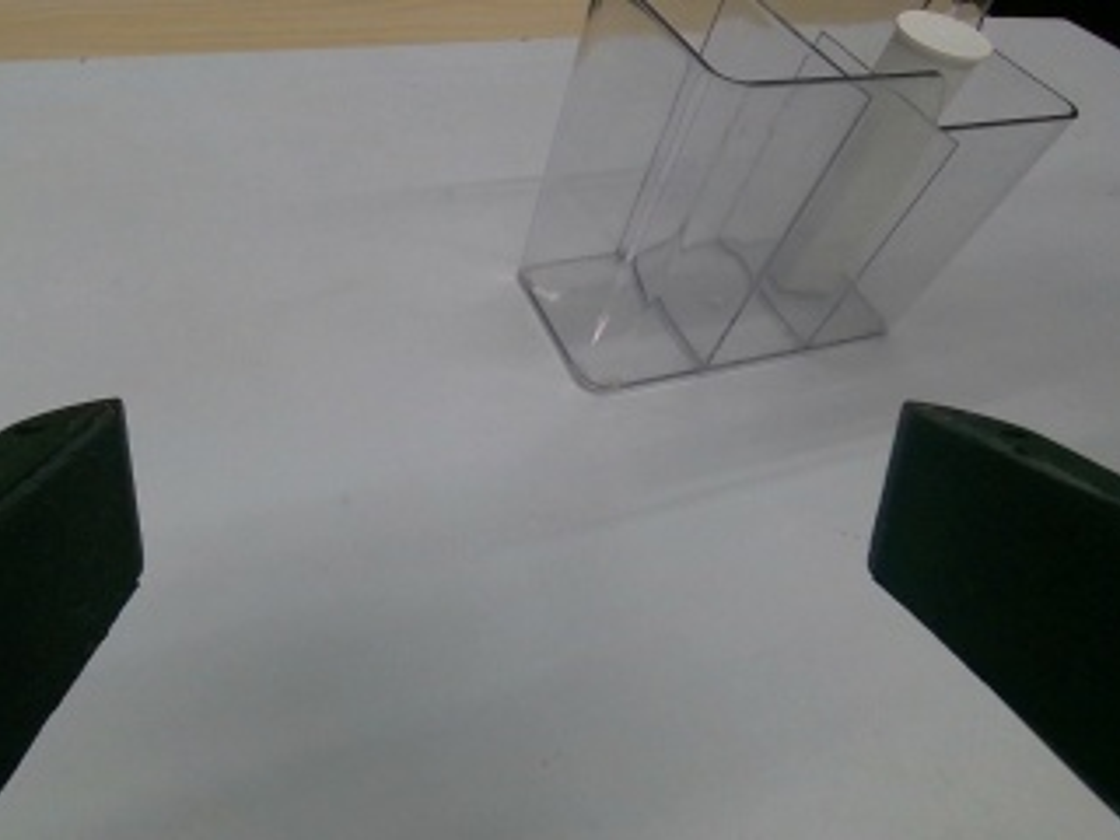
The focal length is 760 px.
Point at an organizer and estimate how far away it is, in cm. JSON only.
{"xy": [771, 190], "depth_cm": 18.6}
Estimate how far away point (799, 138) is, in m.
0.173
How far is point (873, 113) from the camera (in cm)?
17.5
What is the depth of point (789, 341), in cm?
25.2
